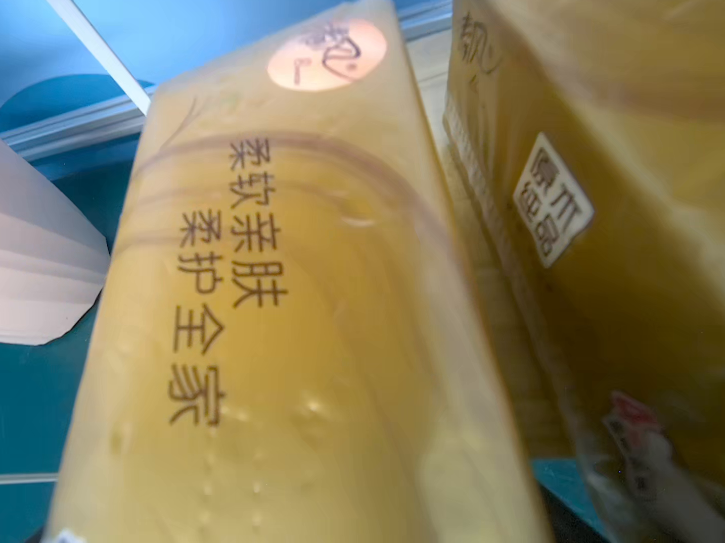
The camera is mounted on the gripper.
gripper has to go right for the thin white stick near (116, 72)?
no
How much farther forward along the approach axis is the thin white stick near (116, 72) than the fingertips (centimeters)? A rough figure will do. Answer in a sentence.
For the fingertips to be even with the thin white stick near (116, 72), the arm must advance 16 centimeters.
